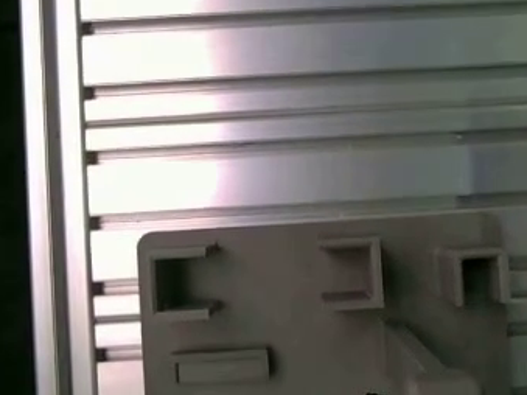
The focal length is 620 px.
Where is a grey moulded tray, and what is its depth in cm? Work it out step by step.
Position in the image: (275, 324)
Edge pixels: (145, 363), (507, 350)
Size in the image = √((507 - 145)² + (363 - 350)²) = 362 px
Real size ≈ 21.7 cm
Depth = focal length × real size / size in the image = 620 × 21.7 / 362 = 37.2 cm
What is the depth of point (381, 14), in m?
0.380
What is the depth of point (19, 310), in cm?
119.4
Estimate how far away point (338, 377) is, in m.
0.366
